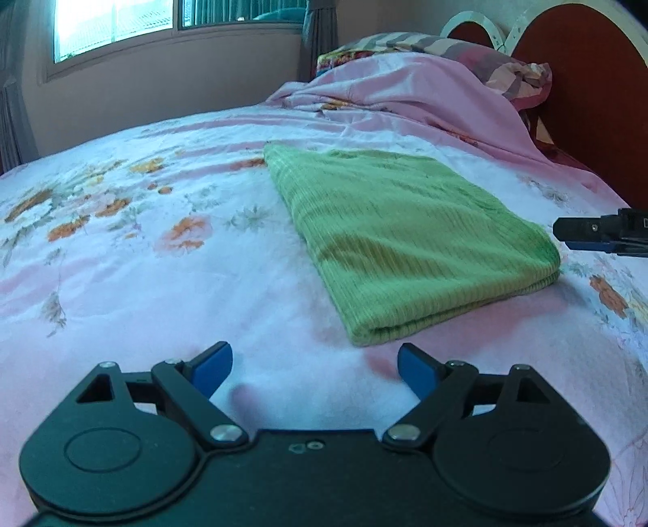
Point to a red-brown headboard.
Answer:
(587, 101)

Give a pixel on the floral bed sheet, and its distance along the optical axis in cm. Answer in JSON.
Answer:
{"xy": [162, 264], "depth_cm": 21.1}

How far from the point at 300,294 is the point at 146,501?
15.5 centimetres

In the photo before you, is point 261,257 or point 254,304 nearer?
point 254,304

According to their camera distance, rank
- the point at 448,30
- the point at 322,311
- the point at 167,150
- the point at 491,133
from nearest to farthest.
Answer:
the point at 322,311 < the point at 167,150 < the point at 491,133 < the point at 448,30

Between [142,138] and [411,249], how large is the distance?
73.0 centimetres

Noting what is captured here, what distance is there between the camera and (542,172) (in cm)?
49.4

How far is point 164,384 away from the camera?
7.8 centimetres

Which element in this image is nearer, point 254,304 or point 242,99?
point 254,304

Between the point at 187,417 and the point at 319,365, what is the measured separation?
89 millimetres

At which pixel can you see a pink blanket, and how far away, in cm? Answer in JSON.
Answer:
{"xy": [405, 97], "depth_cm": 55.7}

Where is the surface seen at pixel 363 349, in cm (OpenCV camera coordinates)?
(2.5, 4.0, 15.5)

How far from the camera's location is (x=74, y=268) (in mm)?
203

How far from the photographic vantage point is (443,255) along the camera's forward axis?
0.658 feet

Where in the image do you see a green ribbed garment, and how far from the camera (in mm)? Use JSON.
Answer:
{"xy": [405, 235], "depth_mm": 208}

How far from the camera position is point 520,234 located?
0.22 meters

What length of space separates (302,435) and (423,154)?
19.25 inches

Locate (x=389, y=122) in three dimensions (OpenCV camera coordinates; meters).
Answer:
(0.157, -0.327, 0.577)

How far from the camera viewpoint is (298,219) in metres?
0.23

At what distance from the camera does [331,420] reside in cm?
12.4

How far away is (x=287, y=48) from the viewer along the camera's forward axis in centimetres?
135.8
